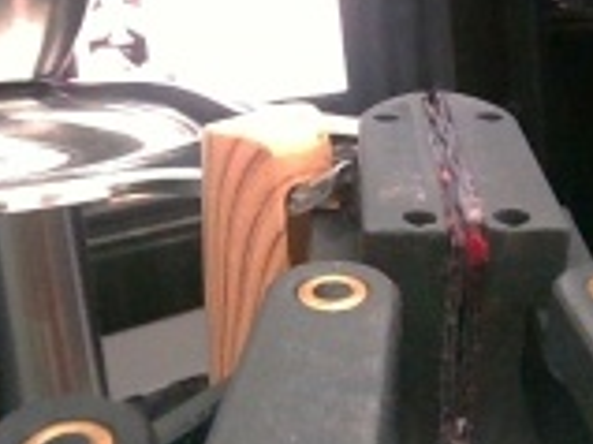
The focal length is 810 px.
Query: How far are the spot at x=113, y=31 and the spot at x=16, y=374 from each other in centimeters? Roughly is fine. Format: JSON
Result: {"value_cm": 158}
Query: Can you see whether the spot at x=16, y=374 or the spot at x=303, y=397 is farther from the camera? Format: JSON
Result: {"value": "spot at x=16, y=374"}
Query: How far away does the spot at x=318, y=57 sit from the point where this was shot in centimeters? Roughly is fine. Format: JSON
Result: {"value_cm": 180}
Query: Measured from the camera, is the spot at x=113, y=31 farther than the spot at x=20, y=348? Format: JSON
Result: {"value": true}
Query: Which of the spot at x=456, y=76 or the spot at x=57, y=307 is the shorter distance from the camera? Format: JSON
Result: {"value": "spot at x=57, y=307"}
